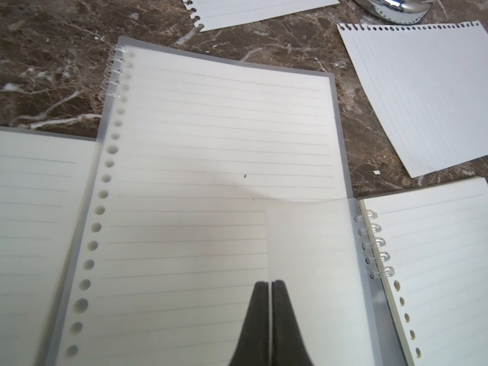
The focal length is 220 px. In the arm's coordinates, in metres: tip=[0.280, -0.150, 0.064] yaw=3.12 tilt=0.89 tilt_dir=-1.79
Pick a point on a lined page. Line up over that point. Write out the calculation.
Lined page: at (22, 175)
Spot straight below the gripper: (249, 284)
Error right in the image ≈ -0.142 m
Error up in the image ≈ 0.060 m
Image right, in the arm's axes = (cos(yaw), sin(yaw)) = (cos(3.12), sin(3.12)) = (-1.000, 0.022)
Image up, in the arm's axes = (-sin(yaw), cos(yaw)) = (-0.022, -1.000)
Move = error right * image right + error up * image up = -0.142 * (-1.000, 0.022) + 0.060 * (-0.022, -1.000) = (0.141, -0.063) m
Goal = tip + move = (0.280, -0.150) + (0.141, -0.063) = (0.421, -0.213) m
Distance to move = sqrt(0.141^2 + (-0.063)^2) = 0.154 m
Lined up to begin with (within 0.02 m)? 0.154 >= 0.02, so no
